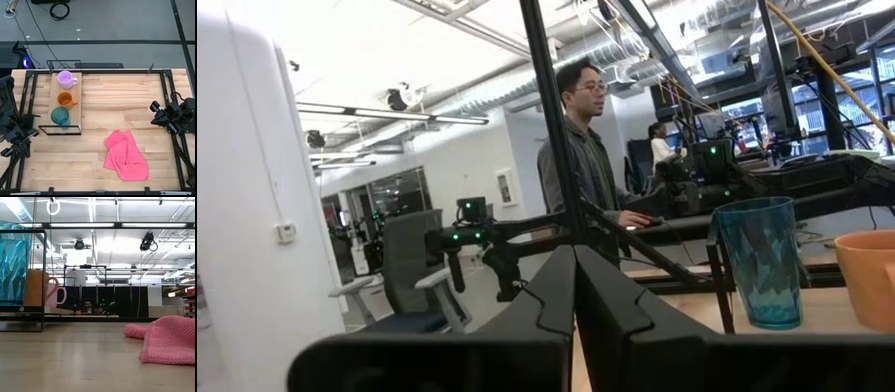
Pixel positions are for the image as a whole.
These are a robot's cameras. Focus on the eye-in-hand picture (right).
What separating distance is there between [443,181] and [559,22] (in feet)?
9.20

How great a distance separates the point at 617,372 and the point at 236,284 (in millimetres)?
2804

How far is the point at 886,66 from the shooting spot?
4904 millimetres

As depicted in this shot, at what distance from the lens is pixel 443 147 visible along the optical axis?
17.859 feet

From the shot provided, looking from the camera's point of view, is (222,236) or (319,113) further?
(319,113)

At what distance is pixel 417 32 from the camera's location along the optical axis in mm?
3686

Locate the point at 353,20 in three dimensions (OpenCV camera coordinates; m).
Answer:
(-1.750, -1.660, 3.232)

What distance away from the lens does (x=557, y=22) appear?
4.37m

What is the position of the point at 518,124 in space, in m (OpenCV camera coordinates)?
(-0.389, -1.164, 5.488)

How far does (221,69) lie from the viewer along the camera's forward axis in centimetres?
220.6

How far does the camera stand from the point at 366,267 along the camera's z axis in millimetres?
5059

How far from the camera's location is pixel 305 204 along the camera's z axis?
2.60 metres

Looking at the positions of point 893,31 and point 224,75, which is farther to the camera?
point 893,31

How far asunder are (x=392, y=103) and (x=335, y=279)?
111.52 inches

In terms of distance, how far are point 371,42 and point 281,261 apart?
2.43 meters

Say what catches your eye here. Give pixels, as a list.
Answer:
- person (578,163)

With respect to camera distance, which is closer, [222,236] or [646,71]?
[222,236]

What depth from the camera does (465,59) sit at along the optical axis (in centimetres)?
451.6
